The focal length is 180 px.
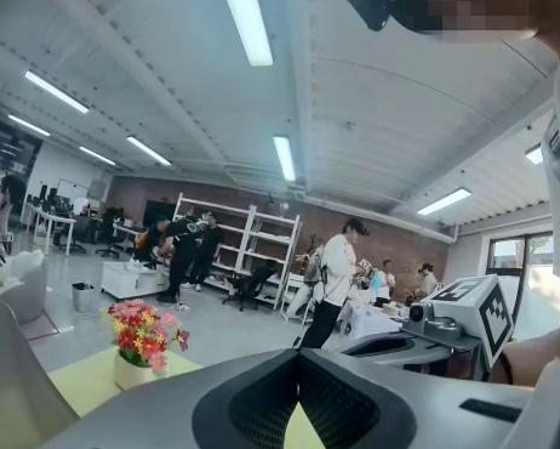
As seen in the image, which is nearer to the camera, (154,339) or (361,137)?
(154,339)

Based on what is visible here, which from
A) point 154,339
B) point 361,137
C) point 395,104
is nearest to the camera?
point 154,339

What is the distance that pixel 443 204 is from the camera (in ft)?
7.547

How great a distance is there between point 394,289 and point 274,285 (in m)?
2.862

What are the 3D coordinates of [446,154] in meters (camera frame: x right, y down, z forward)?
(2.172, -1.043, 1.886)

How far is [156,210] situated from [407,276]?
669.6 centimetres

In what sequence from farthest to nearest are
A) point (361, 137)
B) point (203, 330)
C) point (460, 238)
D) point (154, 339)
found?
1. point (460, 238)
2. point (361, 137)
3. point (203, 330)
4. point (154, 339)

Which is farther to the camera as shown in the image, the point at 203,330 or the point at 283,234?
the point at 283,234

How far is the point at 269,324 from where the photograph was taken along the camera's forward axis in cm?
282.0

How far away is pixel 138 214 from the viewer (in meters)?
4.851

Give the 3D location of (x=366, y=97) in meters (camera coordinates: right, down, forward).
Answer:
(0.891, -1.416, 1.730)

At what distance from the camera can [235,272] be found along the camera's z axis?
152.28 inches

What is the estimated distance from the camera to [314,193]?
453.0cm

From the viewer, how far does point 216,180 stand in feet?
15.680

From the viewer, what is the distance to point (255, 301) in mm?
3746

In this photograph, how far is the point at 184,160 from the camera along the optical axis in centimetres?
436.1

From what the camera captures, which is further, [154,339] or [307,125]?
[307,125]

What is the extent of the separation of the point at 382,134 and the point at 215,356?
334.2 centimetres

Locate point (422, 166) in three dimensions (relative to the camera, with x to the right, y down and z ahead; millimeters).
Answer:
(2127, -969, 2342)

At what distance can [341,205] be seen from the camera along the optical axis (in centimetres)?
414.5

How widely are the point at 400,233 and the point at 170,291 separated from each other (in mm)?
4977

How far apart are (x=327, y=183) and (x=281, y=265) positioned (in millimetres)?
2092

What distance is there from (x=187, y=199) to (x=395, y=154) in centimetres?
453.0
